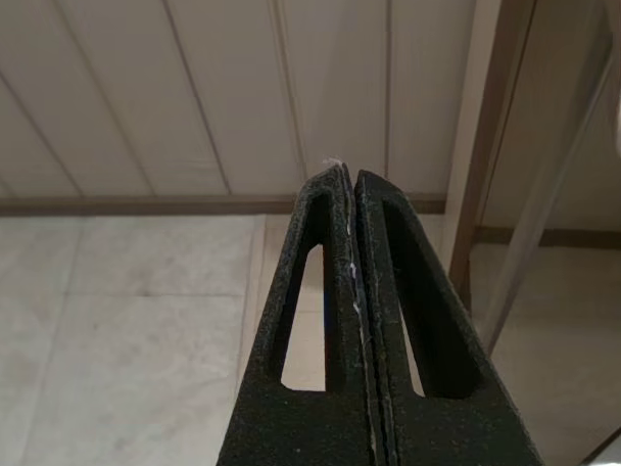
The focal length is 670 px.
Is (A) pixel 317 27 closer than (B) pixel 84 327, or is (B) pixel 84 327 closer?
(A) pixel 317 27

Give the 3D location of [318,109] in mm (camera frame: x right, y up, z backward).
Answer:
(9, 184, -989)

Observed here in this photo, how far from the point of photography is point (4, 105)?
1017 mm

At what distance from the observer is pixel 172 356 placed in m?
1.121

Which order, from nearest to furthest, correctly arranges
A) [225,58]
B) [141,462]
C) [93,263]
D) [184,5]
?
[184,5]
[225,58]
[141,462]
[93,263]

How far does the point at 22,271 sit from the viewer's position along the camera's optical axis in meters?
1.238

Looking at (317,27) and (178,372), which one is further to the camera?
(178,372)

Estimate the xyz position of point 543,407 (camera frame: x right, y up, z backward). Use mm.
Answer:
(359, -269, -1045)

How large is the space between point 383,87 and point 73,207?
70.2cm

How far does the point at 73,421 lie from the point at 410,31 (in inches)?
32.13

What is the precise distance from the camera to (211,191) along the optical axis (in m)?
1.228

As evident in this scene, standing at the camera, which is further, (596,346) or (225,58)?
(596,346)

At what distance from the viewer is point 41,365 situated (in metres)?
1.149

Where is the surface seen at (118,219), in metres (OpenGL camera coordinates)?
(-0.367, 0.027, -1.255)

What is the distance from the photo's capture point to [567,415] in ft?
3.390

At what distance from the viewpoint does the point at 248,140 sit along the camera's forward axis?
3.513 ft

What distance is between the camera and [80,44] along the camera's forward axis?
0.876 metres

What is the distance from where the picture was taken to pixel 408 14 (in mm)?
805

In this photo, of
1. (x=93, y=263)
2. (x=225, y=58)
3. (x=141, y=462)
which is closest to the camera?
(x=225, y=58)

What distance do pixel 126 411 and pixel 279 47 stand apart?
0.640 metres

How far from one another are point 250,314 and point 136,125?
1.203 feet

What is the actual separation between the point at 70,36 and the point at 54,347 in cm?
56.5

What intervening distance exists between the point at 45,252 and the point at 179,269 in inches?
10.87
